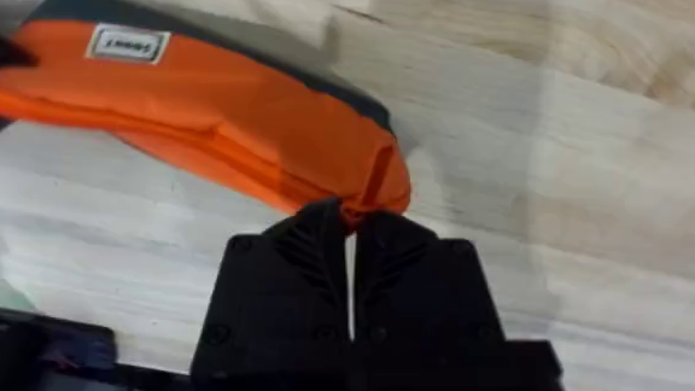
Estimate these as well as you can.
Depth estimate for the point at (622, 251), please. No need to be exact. 36 cm.
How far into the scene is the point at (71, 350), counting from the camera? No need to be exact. 47 cm.
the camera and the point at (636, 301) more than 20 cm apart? Yep.
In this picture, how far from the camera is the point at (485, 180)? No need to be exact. 32 cm.
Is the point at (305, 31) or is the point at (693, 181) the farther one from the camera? The point at (693, 181).
